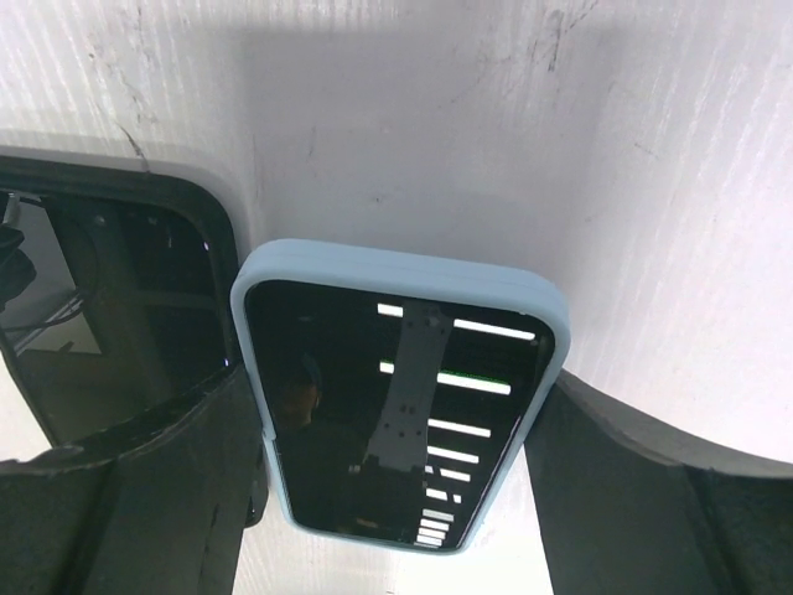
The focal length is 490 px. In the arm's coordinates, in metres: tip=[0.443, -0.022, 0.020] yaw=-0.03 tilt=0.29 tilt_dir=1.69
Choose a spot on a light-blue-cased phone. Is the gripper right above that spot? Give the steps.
Light-blue-cased phone: at (397, 396)
Spot straight below the gripper: (393, 361)
Error right in the image ≈ 0.002 m
Error up in the image ≈ 0.008 m (measured in the arm's xy plane; from this camera angle, the point appears below the landing spot)
Image right, in the arm's axes = (cos(yaw), sin(yaw)) = (cos(-0.03), sin(-0.03)) = (1.000, -0.030)
Image up, in the arm's axes = (-sin(yaw), cos(yaw)) = (0.030, 1.000)
Move = error right · image right + error up · image up = 0.002 · (1.000, -0.030) + 0.008 · (0.030, 1.000) = (0.002, 0.008) m
New position = tip + move = (0.443, -0.022) + (0.002, 0.008) = (0.445, -0.014) m
Length of the move = √(0.002² + 0.008²) = 0.008 m
Lined up (within 0.02 m)? 0.008 < 0.02, so yes
